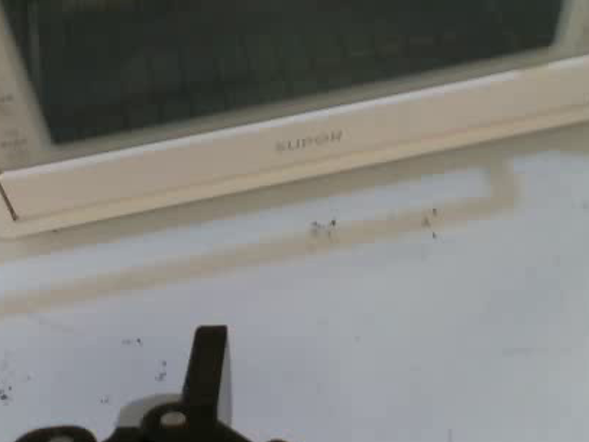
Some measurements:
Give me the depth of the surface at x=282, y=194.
608mm.
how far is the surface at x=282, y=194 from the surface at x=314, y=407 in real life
164mm.
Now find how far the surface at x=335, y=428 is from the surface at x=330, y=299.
87mm.
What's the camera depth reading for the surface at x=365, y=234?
581mm.
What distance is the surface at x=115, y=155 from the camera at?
539mm.
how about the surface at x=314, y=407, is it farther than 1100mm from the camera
No.
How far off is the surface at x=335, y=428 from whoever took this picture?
494mm.
